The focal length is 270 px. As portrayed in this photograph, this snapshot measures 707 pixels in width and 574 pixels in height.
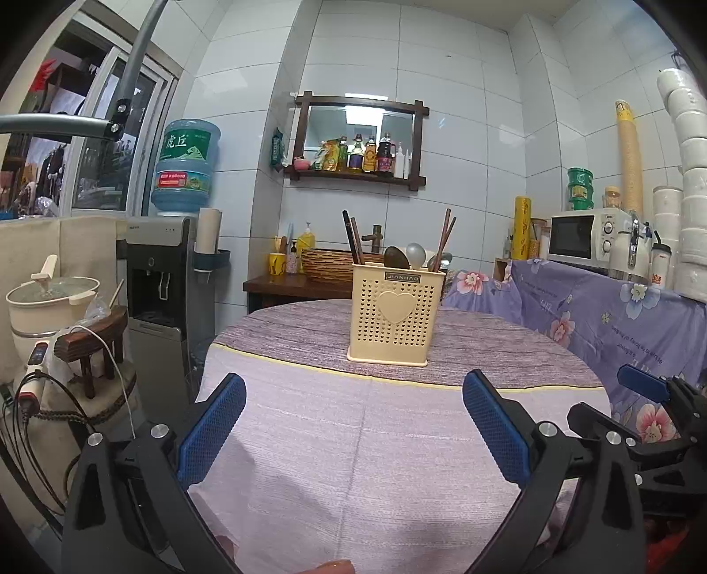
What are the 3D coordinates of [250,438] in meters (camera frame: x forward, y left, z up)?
(0.220, 0.099, -0.136)

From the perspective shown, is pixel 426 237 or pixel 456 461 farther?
pixel 426 237

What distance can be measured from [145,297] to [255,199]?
62.1cm

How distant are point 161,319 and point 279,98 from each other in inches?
44.90

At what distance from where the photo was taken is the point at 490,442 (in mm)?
79

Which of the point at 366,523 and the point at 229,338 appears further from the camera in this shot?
the point at 229,338

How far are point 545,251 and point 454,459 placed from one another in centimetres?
129.9

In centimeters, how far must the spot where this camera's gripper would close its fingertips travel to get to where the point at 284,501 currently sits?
13.6

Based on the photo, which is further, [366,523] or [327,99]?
[327,99]

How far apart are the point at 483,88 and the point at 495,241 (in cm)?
105.9

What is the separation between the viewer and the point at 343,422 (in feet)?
0.874

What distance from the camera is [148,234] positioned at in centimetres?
77.1

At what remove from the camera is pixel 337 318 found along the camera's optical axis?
0.649m

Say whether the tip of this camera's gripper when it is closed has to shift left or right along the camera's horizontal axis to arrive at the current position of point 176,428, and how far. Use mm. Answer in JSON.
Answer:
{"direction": "left", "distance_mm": 56}

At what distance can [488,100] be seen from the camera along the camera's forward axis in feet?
4.132

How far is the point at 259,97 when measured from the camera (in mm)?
936

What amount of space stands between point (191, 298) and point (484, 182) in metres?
1.624

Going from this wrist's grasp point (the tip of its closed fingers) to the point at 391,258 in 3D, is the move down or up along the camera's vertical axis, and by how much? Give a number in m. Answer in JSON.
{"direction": "up", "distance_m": 0.092}

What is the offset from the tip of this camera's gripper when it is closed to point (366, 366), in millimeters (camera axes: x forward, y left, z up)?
(278, -19, -74)

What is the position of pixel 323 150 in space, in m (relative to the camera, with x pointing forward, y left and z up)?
(1.298, 0.166, 0.782)

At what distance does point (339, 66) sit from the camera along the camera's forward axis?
1.240 metres

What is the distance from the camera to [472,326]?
26.15 inches

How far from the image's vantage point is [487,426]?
0.084 metres

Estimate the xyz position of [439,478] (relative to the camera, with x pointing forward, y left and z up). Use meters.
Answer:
(0.188, -0.074, -0.158)

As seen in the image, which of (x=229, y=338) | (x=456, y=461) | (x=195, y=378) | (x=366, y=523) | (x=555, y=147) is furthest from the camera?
(x=555, y=147)

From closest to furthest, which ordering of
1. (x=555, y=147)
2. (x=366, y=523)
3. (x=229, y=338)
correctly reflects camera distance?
1. (x=366, y=523)
2. (x=229, y=338)
3. (x=555, y=147)

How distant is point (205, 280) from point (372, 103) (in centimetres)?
126.9
